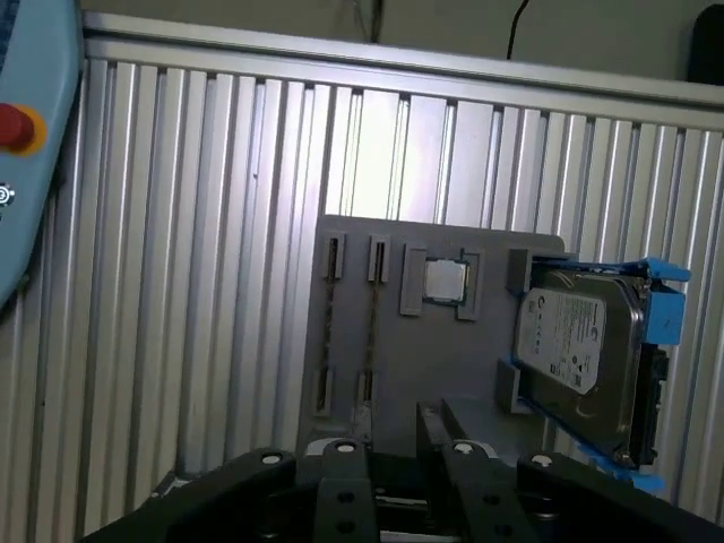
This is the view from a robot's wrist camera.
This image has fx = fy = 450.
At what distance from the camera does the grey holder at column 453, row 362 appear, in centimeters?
37.0 cm.
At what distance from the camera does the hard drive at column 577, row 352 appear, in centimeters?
27.4 cm.
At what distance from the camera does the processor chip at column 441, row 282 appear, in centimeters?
35.9 cm.
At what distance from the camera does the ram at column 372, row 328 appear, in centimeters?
36.3 cm.
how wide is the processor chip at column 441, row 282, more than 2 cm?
Yes.
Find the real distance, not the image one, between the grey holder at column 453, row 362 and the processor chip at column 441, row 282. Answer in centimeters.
6.9 cm.
